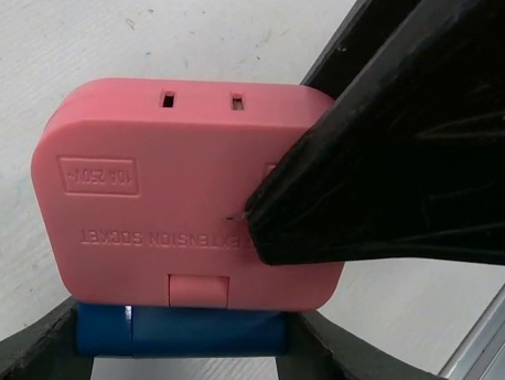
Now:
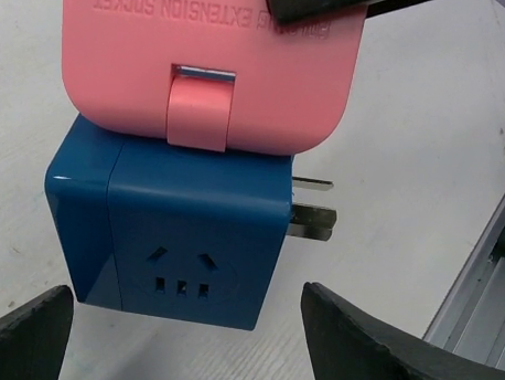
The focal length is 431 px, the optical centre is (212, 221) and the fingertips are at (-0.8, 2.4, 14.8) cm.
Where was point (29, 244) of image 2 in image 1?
[11, 244]
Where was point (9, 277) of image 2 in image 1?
out of view
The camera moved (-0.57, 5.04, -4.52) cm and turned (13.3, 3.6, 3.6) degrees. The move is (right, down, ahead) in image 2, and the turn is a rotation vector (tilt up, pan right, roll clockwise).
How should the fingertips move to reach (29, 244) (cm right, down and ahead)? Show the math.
Same point in image 1: (11, 244)
Lens distortion: small
Corrected for the turn = (11, 244) rotated by (-13.3, -3.6, -3.6) degrees = (-28, 365)
Shift in y = 365 - 244 = 121 px
Pixels from centre = 365 - 221 = 144 px
Depth = (focal length * move down - pixels from centre * move ahead) / shift = (431 * 5.04 - 144 * (-4.52)) / 121 = (2172.24 - (-650.88)) / 121 = 2823.12 / 121 = 23.3 cm
Right of the camera = (x - centre x) * depth / focal length = (29 - 212) * 23.3 / 431 = -9.9 cm
Down from the camera = (y - centre y) * depth / focal length = (244 - 221) * 23.3 / 431 = 1.2 cm
From the fingertips = (right, down, depth) - fingertips = (-9.9, 1.2, 23.3) - (-0.8, 2.4, 14.8) = (-9.1, -1.2, 8.5) cm
Between the fingers? no
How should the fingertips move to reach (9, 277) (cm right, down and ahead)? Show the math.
Same point in image 1: out of view, so can't triangulate
Depth by eye ~ 22.4 cm
Right of the camera = (x - centre x) * depth / focal length = (9 - 212) * 22.4 / 431 = -10.6 cm
Down from the camera = (y - centre y) * depth / focal length = (277 - 221) * 22.4 / 431 = 2.9 cm
From the fingertips = (right, down, depth) - fingertips = (-10.6, 2.9, 22.4) - (-0.8, 2.4, 14.8) = (-9.8, 0.5, 7.6) cm
Between the fingers? no
